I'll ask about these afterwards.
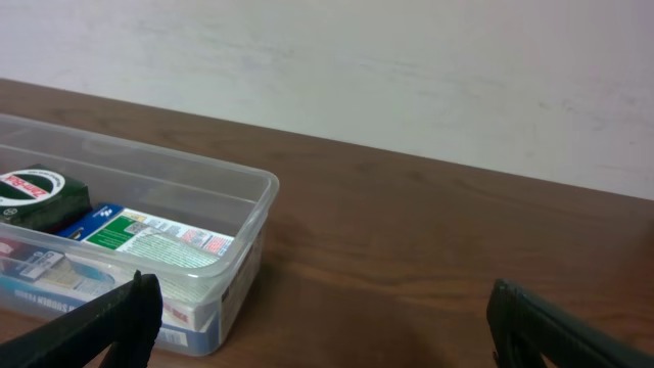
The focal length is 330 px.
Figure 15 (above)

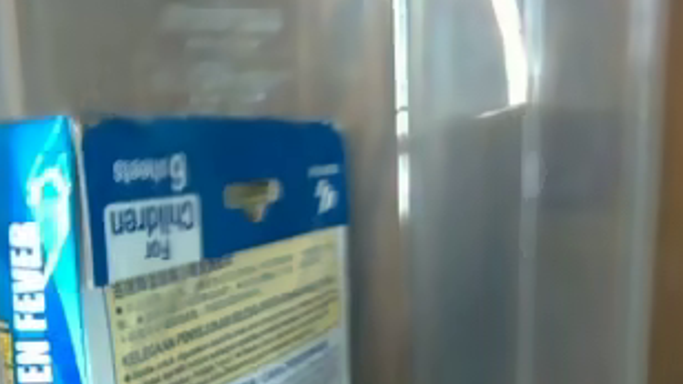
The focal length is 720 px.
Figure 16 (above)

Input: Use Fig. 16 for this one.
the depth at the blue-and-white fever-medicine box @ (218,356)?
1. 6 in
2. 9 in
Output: 1
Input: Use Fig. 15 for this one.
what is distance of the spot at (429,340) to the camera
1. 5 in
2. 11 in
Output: 2
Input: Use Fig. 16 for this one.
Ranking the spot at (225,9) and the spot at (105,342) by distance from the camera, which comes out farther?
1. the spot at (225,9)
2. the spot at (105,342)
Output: 1
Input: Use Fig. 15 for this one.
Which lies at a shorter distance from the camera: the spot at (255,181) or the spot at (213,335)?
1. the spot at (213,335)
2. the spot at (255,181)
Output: 1
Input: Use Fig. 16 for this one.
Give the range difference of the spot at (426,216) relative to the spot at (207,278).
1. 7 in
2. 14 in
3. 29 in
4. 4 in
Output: 4
